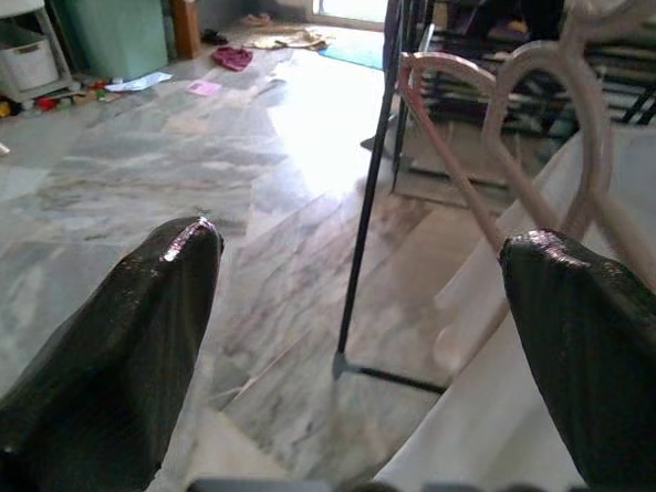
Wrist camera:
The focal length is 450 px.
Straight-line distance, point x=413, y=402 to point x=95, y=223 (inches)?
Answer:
37.7 in
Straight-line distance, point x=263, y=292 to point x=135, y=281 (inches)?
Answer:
40.7 in
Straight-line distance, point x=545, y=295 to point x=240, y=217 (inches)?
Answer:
48.9 in
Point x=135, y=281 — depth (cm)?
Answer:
6.8 cm
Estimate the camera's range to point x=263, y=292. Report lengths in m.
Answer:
1.088 m
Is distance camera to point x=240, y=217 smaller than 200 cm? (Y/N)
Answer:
Y
